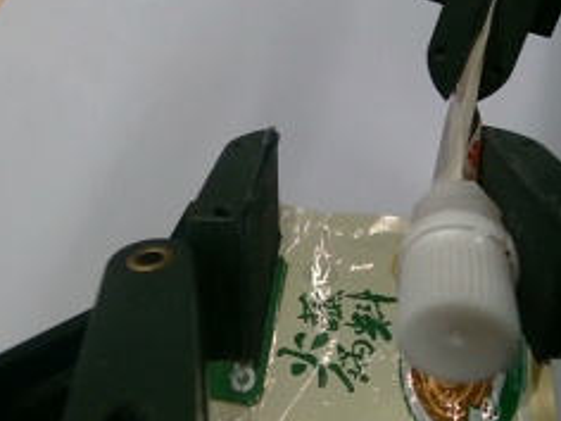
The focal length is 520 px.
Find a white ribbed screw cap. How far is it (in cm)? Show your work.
Location: (457, 327)
Opposite edges: (458, 181), (458, 381)
Span in pixels = 381 - 181 = 200 px
Physical span ≈ 3.5 cm
Depth = focal length * physical span / span in pixels = 520 * 3.5 / 200 = 9.1 cm
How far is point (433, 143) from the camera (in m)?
0.290
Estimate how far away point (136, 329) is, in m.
0.058
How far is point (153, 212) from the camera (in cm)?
30.3
